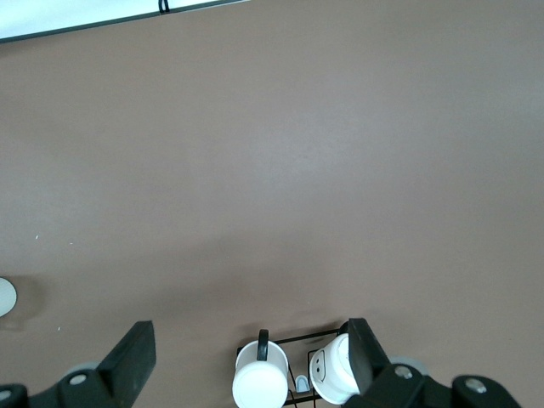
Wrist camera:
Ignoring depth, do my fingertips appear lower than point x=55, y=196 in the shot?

yes

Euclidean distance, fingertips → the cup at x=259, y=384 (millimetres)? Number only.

410

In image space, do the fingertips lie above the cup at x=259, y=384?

yes

